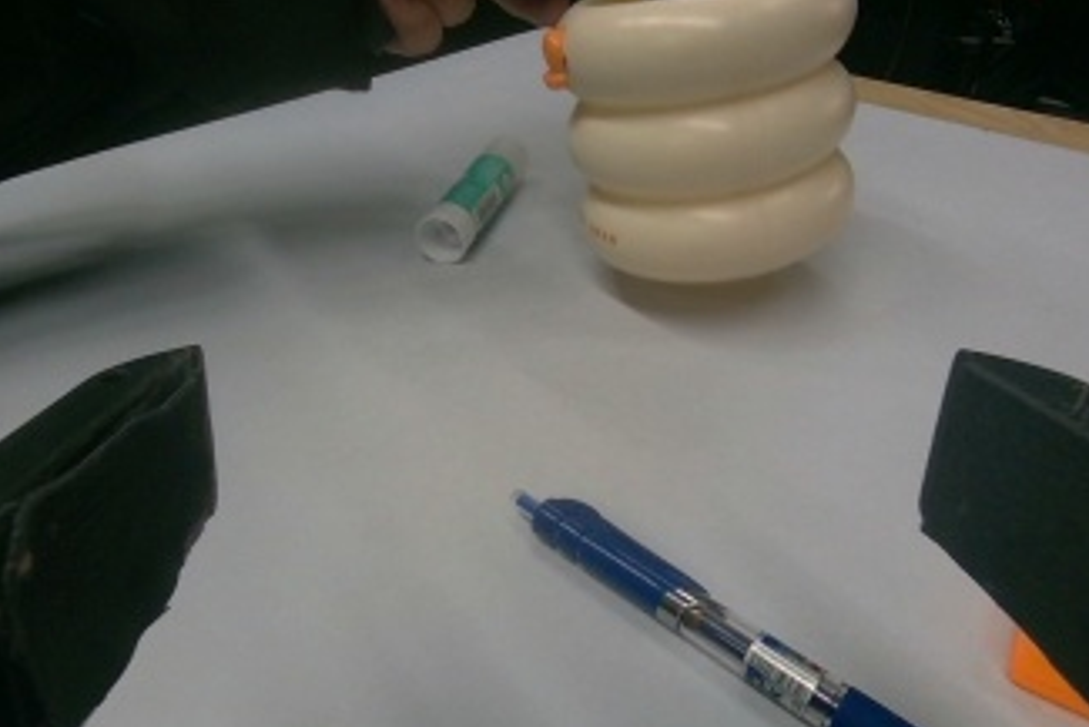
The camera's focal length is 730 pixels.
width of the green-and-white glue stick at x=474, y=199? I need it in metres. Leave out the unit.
0.026
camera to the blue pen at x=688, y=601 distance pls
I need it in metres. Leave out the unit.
0.177
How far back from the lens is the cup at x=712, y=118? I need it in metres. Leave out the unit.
0.231
